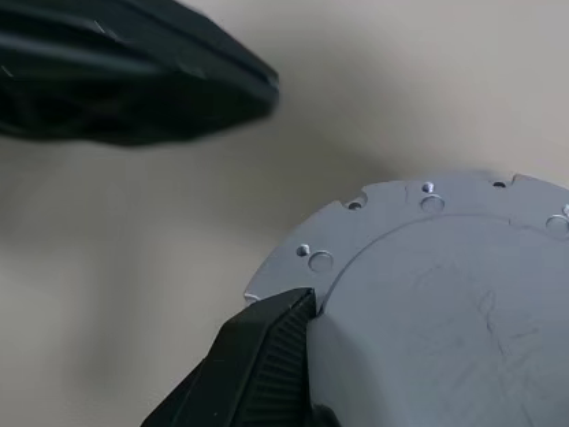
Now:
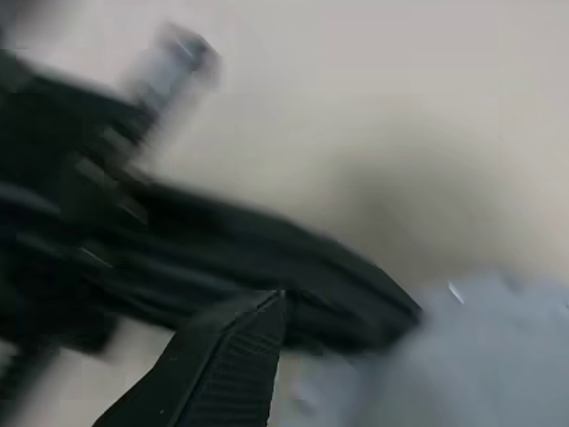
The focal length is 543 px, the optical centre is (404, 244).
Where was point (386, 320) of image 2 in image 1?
moved
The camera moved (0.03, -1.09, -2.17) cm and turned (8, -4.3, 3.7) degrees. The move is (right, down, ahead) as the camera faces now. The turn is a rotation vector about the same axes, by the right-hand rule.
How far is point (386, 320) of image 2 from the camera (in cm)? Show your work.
Match in image 1: it moved, so can't triangulate
Depth ~ 12.3 cm
